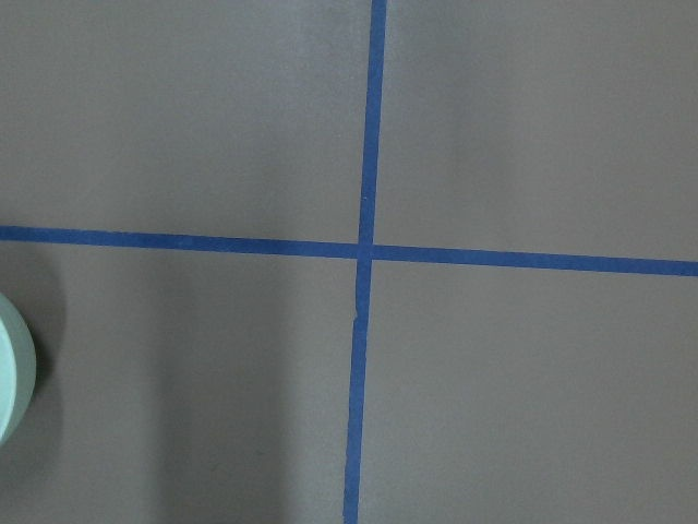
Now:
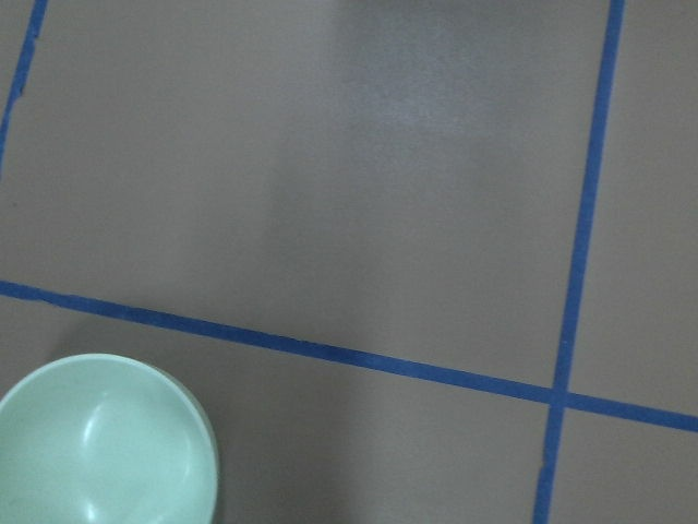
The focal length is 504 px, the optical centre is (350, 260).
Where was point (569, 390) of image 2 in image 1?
[374, 243]
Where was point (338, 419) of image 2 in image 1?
[160, 301]
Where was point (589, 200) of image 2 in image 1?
[375, 59]
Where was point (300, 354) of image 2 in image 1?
[114, 245]
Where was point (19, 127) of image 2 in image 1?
out of view
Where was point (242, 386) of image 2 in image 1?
[63, 284]
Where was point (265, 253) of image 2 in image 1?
[66, 152]
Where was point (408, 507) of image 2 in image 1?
[237, 372]
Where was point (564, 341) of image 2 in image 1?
[365, 198]
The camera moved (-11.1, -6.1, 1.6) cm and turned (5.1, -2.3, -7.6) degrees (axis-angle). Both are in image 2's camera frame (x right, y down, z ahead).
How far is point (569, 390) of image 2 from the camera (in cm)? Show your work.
Same point in image 1: (374, 243)
Lens distortion: small
Corrected for the turn = (374, 243) rotated by (-5.1, 2.3, 7.6) degrees = (393, 292)
Disparity in x = 393 - 569 = -176 px
Pixels from centre = 393 - 350 = 43 px
Depth = (focal length × move right - pixels from centre × move ahead) / disparity = (504 × (-11.1) - 43 × 1.6) / (-176) = (-5594.4 - 68.8) / (-176) = -5663.2 / (-176) = 32.2 cm
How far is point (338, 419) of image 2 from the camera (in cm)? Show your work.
Same point in image 1: (160, 301)
Lens distortion: small
Corrected for the turn = (160, 301) rotated by (-5.1, 2.3, 7.6) degrees = (174, 321)
Disparity in x = 174 - 338 = -164 px
Pixels from centre = 174 - 350 = -176 px
Depth = (focal length × move right - pixels from centre × move ahead) / disparity = (504 × (-11.1) - (-176) × 1.6) / (-164) = (-5594.4 - (-281.6)) / (-164) = -5312.8 / (-164) = 32.4 cm
